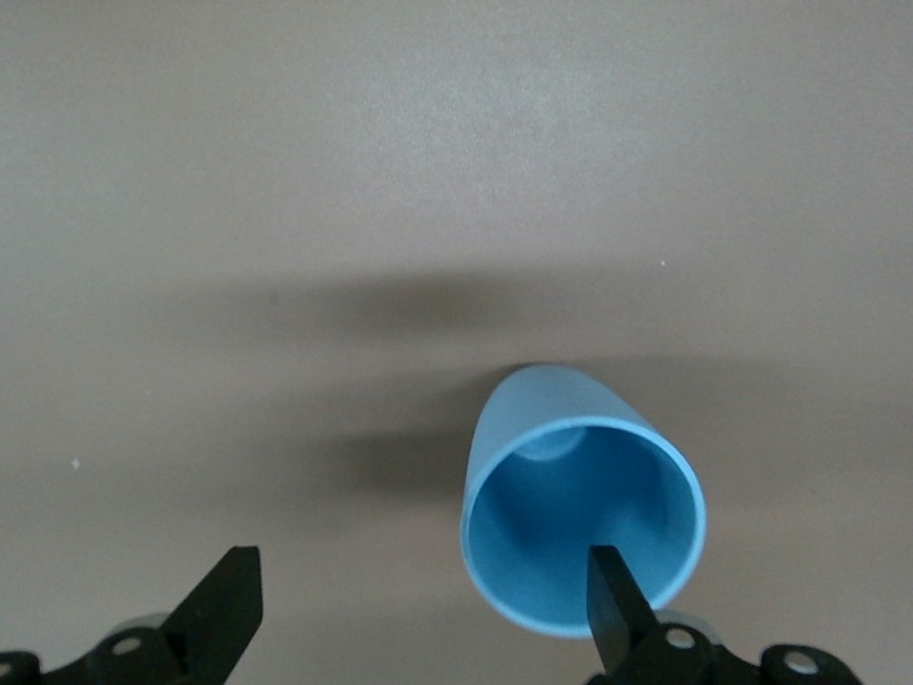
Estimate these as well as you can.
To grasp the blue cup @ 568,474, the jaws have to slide right.
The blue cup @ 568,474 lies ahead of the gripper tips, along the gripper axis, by 10.7 centimeters.
